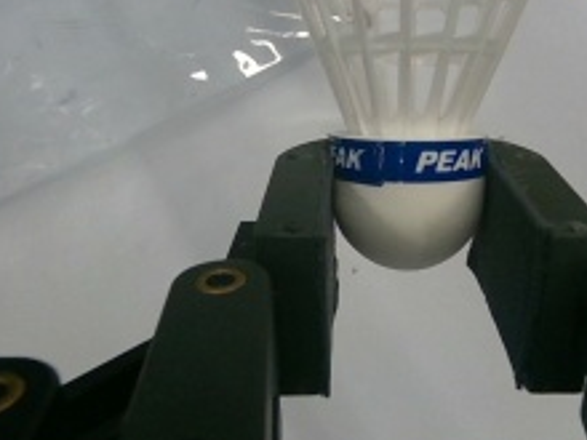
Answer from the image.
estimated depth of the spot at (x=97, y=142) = 29.8 cm
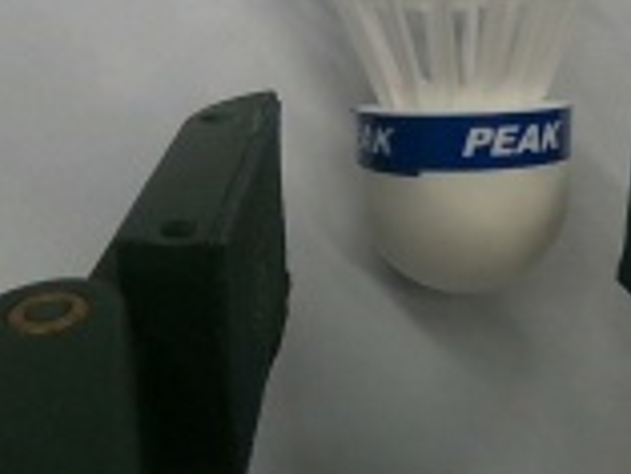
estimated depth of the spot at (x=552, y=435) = 11.6 cm
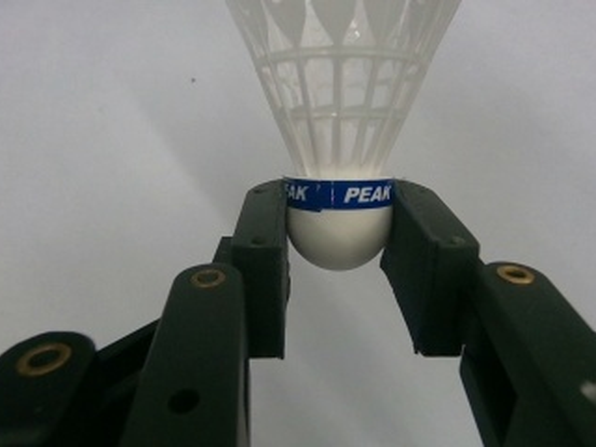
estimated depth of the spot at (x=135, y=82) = 20.9 cm
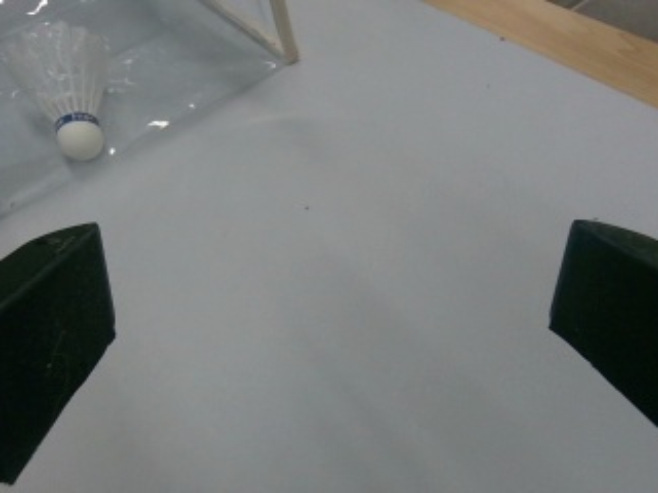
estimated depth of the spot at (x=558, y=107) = 29.0 cm
